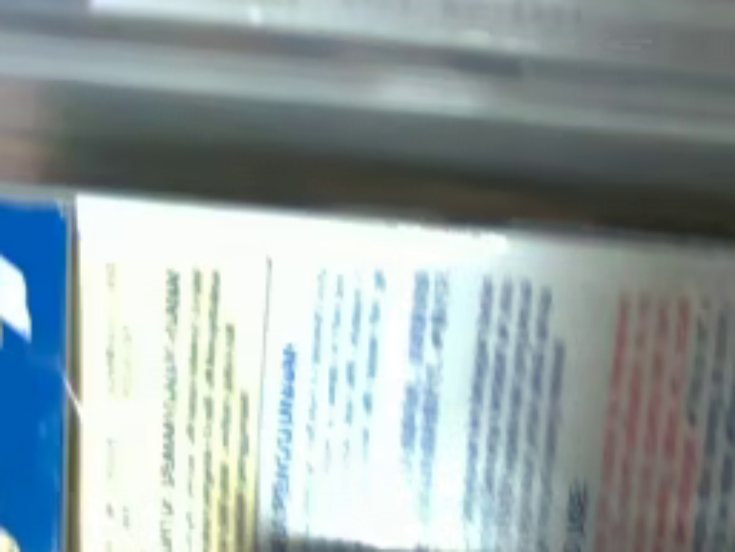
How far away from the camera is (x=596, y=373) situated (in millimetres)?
106

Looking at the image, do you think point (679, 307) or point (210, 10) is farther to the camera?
point (210, 10)

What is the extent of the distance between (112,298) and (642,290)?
6.8 cm

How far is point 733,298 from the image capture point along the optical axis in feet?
0.327

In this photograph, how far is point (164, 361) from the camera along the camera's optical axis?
12.7 cm

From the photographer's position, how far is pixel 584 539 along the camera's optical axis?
10.7 cm

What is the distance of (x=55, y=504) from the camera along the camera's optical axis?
13.3cm

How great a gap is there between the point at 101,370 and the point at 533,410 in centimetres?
5.7

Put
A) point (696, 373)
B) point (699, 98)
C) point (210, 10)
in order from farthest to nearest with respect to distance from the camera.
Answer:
1. point (210, 10)
2. point (699, 98)
3. point (696, 373)

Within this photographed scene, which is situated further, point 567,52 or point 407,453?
point 567,52

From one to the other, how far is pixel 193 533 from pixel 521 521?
0.044 metres

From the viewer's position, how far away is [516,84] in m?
0.144

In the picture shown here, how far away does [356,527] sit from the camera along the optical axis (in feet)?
0.387

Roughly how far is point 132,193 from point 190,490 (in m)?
0.058

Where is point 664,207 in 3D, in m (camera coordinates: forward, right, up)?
(0.137, 0.045, 0.011)

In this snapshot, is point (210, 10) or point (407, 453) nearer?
point (407, 453)

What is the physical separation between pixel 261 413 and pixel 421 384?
22mm

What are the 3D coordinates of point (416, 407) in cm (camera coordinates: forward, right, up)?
(11.4, 0.6, -1.6)

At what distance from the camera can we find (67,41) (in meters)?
0.168

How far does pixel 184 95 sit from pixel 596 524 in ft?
0.320

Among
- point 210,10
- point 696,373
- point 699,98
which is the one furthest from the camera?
point 210,10

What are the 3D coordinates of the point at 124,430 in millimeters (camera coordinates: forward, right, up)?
(129, -31, -21)

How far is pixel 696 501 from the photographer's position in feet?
0.334
